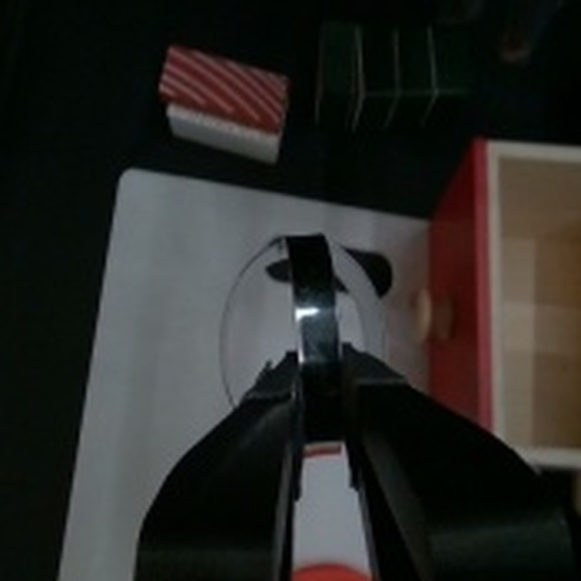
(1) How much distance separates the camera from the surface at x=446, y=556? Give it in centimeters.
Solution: I'd estimate 7.0 centimeters.
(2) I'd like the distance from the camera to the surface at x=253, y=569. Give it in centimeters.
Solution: That's 7.0 centimeters.
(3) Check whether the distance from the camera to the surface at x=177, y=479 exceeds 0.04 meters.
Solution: yes
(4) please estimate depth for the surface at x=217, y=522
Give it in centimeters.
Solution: It's roughly 7.4 centimeters from the lens.
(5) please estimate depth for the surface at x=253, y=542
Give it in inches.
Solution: Roughly 2.8 inches.
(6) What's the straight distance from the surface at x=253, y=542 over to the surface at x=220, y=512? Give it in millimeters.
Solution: 7 millimeters or so.
